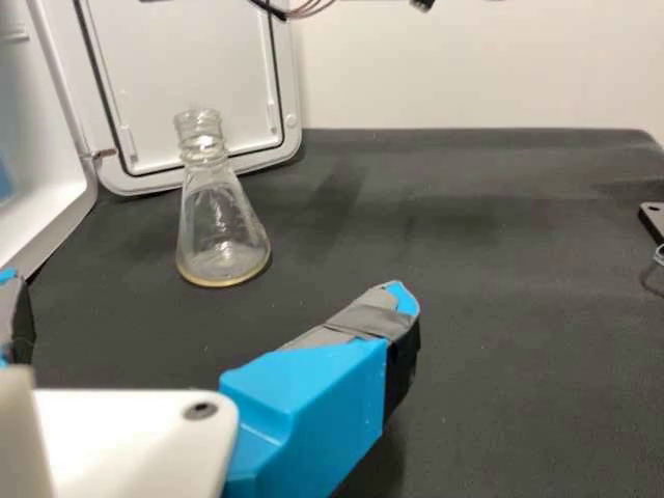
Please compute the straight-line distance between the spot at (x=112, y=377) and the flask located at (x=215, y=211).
Approximately 5.5 inches.
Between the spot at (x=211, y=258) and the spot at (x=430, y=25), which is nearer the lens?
The spot at (x=211, y=258).
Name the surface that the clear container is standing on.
a black tabletop
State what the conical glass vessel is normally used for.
holding and mixing liquids
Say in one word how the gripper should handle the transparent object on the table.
Gently
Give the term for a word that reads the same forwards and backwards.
a palindrome
